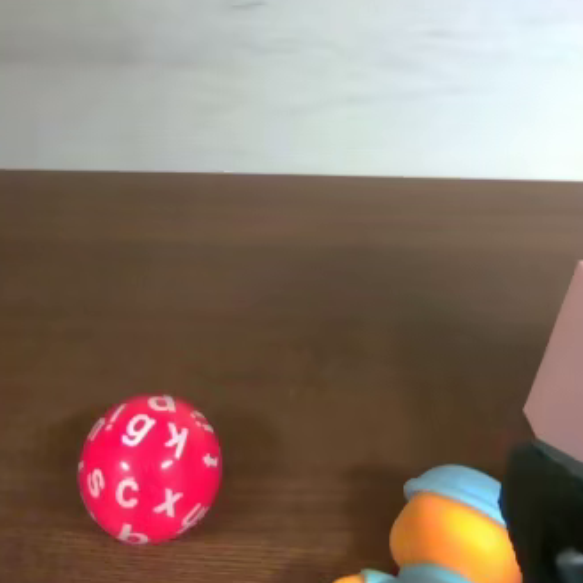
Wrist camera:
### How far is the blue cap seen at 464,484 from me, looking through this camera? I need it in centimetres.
Relative to the camera, the blue cap seen at 464,484 sits at a depth of 23 centimetres.

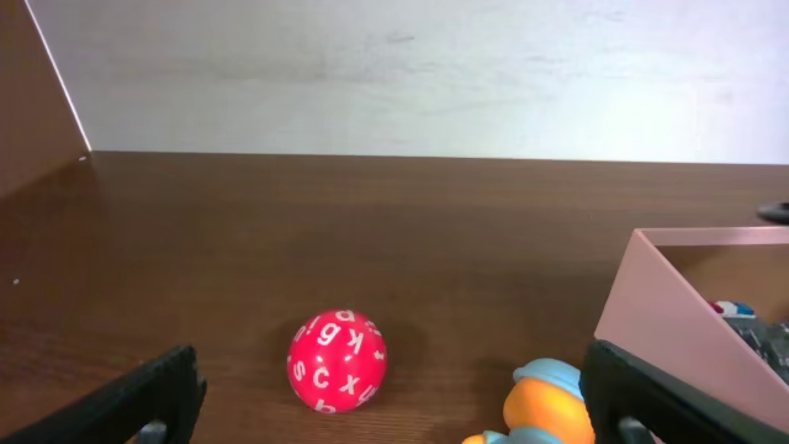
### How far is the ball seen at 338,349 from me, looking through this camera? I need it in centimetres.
Relative to the camera, the ball seen at 338,349 sits at a depth of 24 centimetres.

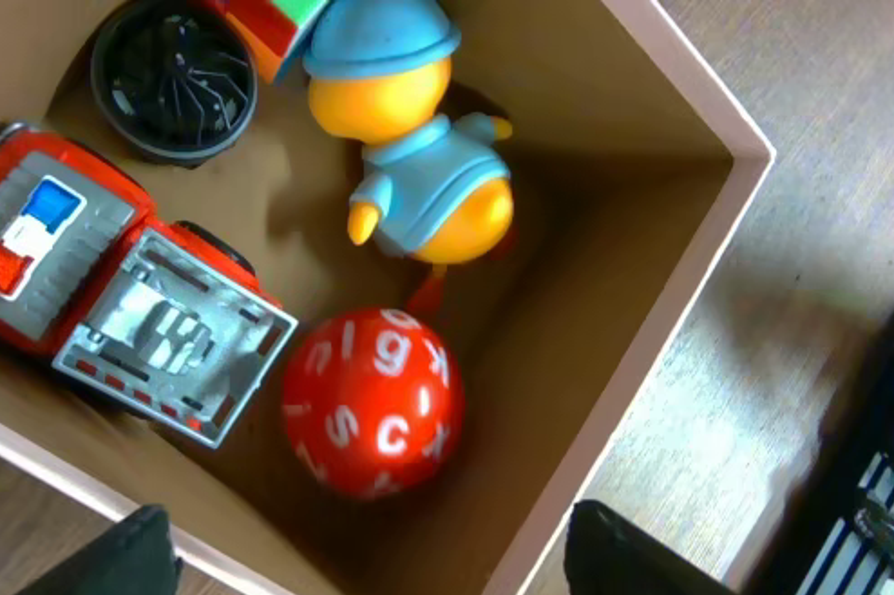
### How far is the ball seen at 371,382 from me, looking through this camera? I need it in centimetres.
Relative to the camera, the ball seen at 371,382 sits at a depth of 19 centimetres.

